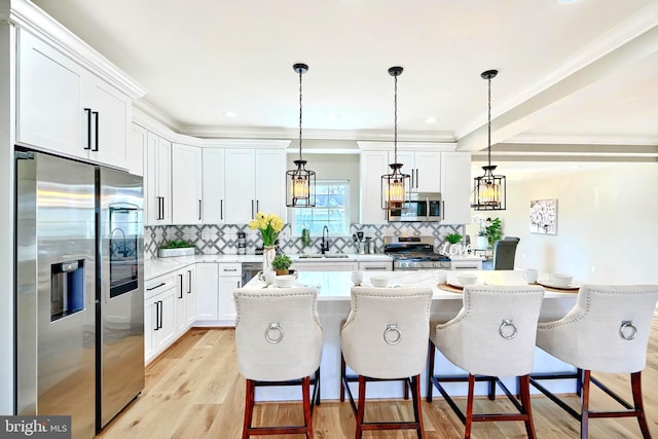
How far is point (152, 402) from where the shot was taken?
2553 millimetres

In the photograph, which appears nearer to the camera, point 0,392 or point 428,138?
point 0,392

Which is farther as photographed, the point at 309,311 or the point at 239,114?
the point at 239,114

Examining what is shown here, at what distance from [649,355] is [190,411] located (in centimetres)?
448

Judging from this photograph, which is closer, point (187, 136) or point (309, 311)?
point (309, 311)

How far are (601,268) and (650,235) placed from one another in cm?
125

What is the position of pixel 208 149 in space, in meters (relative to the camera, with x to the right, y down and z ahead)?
(-1.66, -0.96, 4.51)

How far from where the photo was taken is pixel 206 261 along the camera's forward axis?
13.8ft

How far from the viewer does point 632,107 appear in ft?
12.0

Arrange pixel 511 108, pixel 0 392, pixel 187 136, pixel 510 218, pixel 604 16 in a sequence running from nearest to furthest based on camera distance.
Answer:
pixel 0 392 < pixel 604 16 < pixel 511 108 < pixel 187 136 < pixel 510 218

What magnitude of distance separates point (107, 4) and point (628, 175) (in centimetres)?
830

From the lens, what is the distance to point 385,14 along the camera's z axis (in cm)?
205

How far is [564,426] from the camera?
2.26m

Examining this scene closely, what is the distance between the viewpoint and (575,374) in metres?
2.60

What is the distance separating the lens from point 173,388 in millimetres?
2787

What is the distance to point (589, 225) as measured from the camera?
7199 mm

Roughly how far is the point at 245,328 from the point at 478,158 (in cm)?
485

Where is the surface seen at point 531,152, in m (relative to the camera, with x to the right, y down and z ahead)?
(3.06, -1.01, 4.97)

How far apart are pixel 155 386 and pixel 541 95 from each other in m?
4.33

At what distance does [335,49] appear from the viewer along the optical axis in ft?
8.09

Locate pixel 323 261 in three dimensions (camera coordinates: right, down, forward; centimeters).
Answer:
(-8, 56, 435)

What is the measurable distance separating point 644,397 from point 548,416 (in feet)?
3.24

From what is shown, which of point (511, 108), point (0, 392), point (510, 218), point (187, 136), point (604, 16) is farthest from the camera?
point (510, 218)
